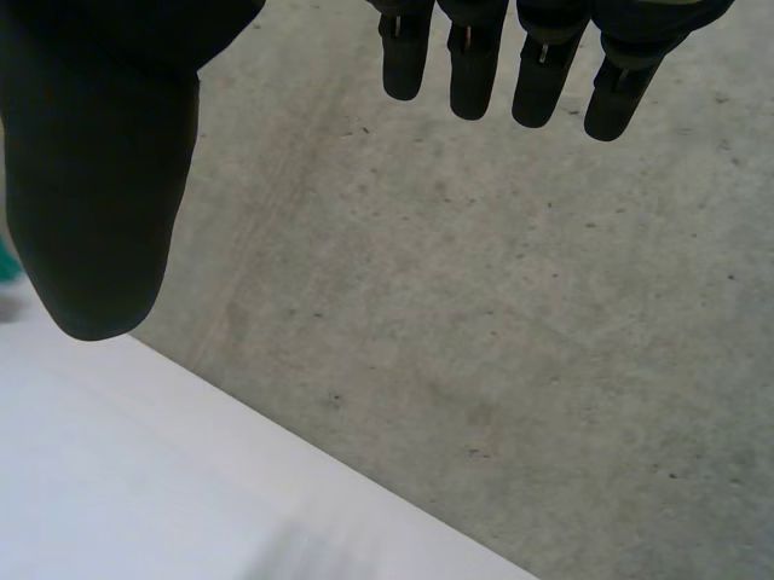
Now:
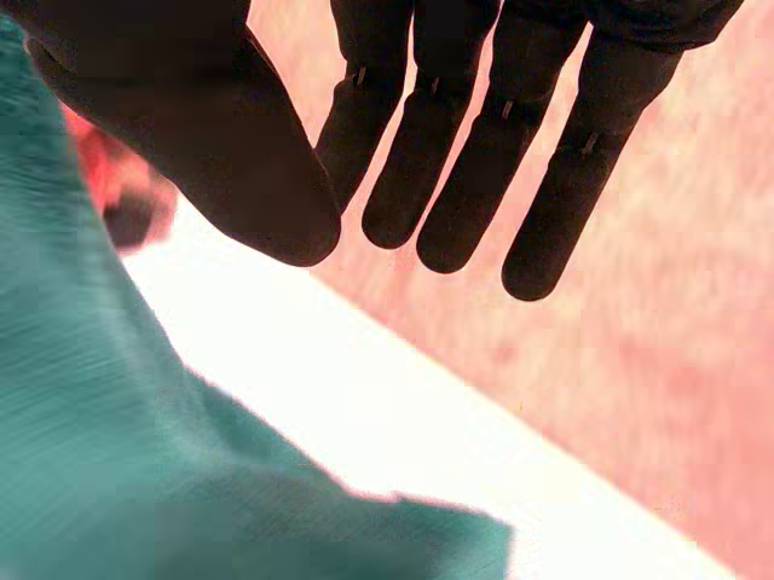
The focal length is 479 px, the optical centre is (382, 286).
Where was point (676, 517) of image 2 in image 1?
[481, 531]
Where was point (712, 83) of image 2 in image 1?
[480, 173]
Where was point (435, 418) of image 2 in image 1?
[264, 476]
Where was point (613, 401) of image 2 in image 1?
[426, 438]
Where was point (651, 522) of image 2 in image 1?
[461, 539]
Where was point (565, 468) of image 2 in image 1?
[388, 503]
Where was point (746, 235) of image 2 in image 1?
[513, 292]
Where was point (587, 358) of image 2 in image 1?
[402, 402]
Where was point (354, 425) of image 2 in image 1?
[176, 499]
